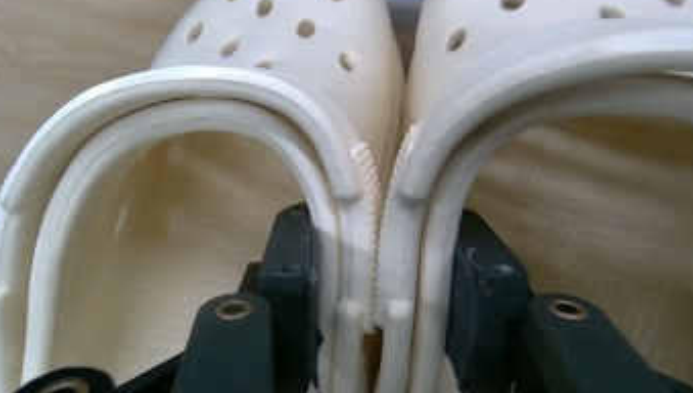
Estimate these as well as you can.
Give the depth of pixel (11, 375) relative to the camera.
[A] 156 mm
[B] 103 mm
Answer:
B
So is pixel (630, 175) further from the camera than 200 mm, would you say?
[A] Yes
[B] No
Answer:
B
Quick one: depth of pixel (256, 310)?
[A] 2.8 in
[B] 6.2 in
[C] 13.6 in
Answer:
A
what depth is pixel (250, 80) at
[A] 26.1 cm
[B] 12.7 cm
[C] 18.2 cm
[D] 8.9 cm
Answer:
D
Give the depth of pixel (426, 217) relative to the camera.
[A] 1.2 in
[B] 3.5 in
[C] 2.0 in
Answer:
B
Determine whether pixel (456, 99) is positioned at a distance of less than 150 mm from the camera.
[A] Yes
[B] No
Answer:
A
